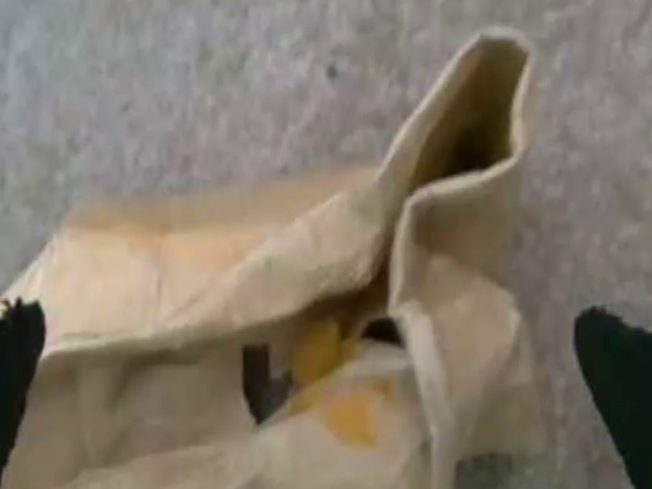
### What's the distance to the point at (269, 306) from the camera position? Answer in a sentence.
In this image, the depth of the point at (269, 306) is roughly 15.8 centimeters.

### Depth comparison between the point at (567, 192) and the point at (109, 69): which is farther? Answer in a sentence.
Of the point at (567, 192) and the point at (109, 69), the more distant from the viewpoint is the point at (109, 69).

### camera to the point at (270, 143) distance pls
Answer in a sentence.
From where the picture was taken, the point at (270, 143) is about 23.6 centimeters away.

### Checking: how far is the point at (270, 143) from the point at (102, 263)? Answer in a sentence.
Between the point at (270, 143) and the point at (102, 263), the distance is 7.9 centimeters.

### is the point at (10, 81) closer than 20 centimeters to the camera
No.

### Depth to the point at (635, 255), please. Answer in a sentence.
The z-distance from the camera to the point at (635, 255) is 19.2 centimeters.

### Tell me the distance from the camera to the point at (102, 263). Answer in a sentence.
The depth at the point at (102, 263) is 17.7 centimeters.

